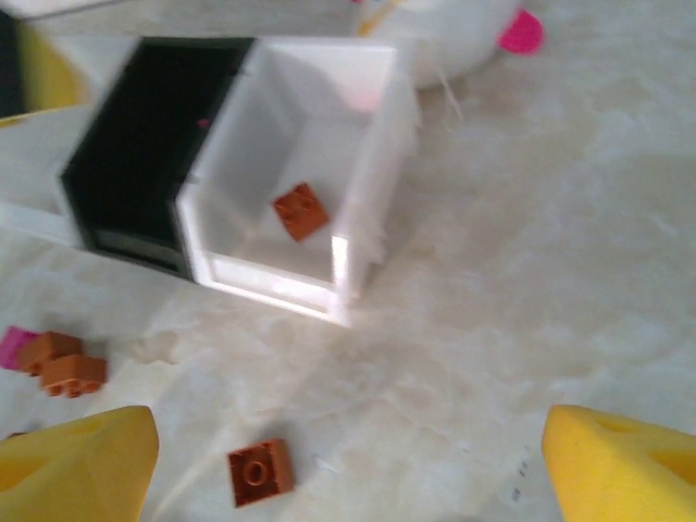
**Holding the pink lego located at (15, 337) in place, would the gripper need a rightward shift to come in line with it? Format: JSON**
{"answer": false}

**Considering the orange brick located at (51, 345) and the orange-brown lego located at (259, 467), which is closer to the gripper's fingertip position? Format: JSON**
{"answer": "orange-brown lego"}

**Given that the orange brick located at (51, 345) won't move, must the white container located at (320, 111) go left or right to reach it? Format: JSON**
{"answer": "left"}

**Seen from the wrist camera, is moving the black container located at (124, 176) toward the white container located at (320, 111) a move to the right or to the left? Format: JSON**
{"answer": "right"}

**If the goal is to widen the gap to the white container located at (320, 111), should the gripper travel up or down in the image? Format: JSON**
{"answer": "down"}

